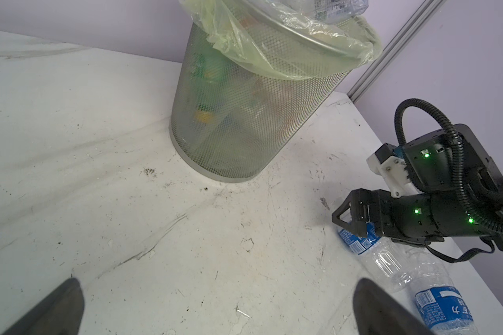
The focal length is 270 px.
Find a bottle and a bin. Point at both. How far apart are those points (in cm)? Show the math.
Bottle: at (443, 309), depth ≈ 42.7 cm
Bin: at (239, 112), depth ≈ 37.3 cm
Gap in the image plane ≈ 43.8 cm
Depth gap = 42.7 − 37.3 = 5.4 cm
Straight-line distance = √(gap in the image plane² + depth gap²) = √(43.8² + 5.4²) = 44.1 cm
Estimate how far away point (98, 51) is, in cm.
58.6
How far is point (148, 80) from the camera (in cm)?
58.7
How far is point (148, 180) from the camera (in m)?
0.435
